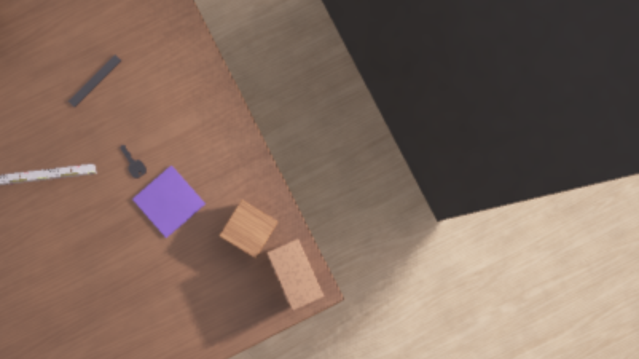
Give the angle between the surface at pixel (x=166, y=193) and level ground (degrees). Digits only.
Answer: 0
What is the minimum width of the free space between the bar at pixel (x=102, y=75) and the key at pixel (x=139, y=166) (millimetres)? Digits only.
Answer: 79
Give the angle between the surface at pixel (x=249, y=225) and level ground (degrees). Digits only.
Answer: 0
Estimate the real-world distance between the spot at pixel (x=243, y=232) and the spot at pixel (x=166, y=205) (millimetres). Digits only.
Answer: 115
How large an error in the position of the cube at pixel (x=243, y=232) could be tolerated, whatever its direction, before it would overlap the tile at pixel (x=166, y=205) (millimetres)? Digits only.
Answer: 40
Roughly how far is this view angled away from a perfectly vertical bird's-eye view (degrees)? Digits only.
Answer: 9
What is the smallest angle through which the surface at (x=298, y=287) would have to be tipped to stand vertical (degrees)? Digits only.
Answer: 90
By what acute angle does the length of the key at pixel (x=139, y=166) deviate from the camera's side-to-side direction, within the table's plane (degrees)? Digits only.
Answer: 56
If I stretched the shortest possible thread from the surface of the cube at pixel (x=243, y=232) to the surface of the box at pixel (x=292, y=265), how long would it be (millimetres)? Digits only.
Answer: 8
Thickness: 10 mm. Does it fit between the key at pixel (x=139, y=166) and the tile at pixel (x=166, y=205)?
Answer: yes
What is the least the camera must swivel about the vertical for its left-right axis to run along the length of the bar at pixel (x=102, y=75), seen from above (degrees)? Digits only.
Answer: 47
